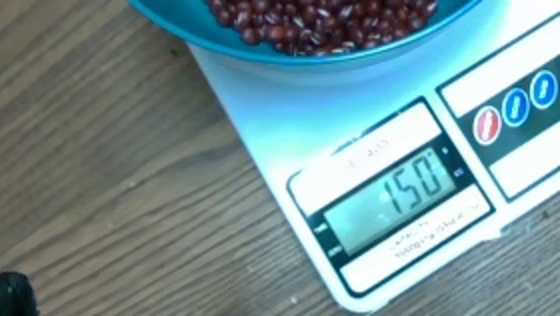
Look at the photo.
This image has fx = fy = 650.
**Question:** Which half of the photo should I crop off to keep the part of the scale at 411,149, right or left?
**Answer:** left

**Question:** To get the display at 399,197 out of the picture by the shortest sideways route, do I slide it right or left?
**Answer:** right

